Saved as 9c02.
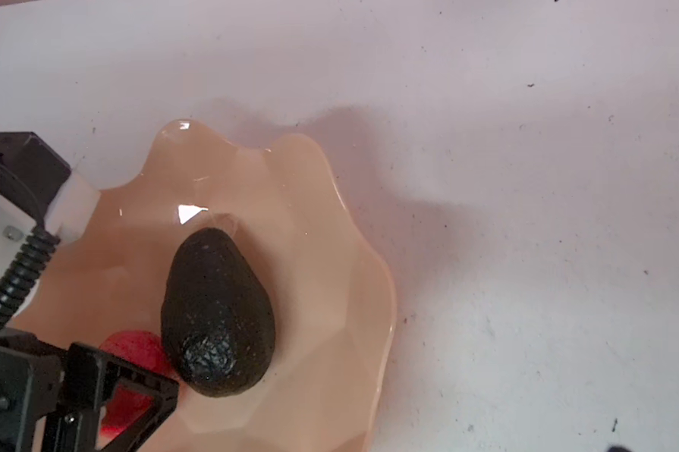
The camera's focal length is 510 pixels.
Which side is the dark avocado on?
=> left
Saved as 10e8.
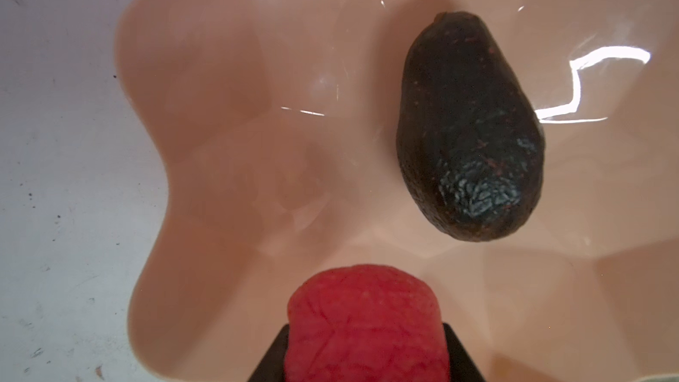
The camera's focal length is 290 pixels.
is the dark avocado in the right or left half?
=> right
